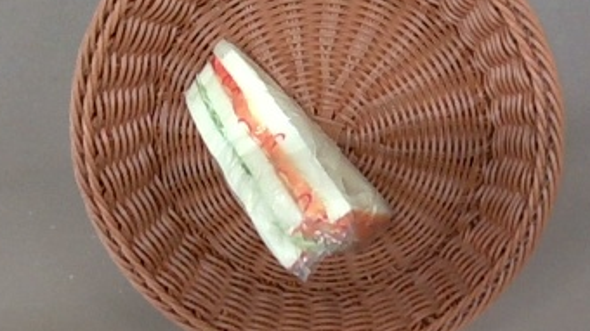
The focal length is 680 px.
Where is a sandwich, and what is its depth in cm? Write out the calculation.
Pixel: (278, 160)
Edge pixels: (232, 192), (313, 121)
Size in pixels = sqrt((313 - 232)**2 + (192 - 121)**2) = 108 px
Actual size ~ 5.9 cm
Depth = focal length * actual size / size in pixels = 680 * 5.9 / 108 = 37.1 cm
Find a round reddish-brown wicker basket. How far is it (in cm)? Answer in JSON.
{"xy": [485, 28], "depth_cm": 39.4}
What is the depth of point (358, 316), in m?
0.460
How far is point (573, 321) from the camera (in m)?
0.493
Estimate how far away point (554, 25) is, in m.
0.426
